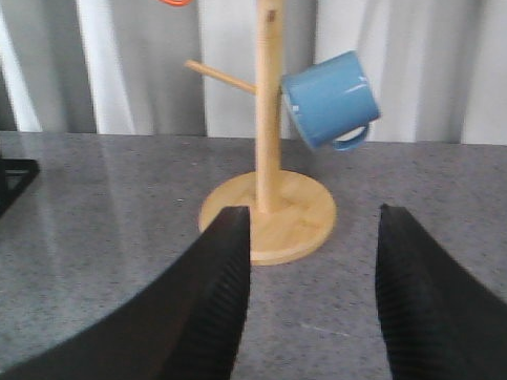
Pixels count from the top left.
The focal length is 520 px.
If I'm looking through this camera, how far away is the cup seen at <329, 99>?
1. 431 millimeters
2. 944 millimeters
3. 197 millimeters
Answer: 1. 431 millimeters
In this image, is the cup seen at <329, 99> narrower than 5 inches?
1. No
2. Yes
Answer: 2. Yes
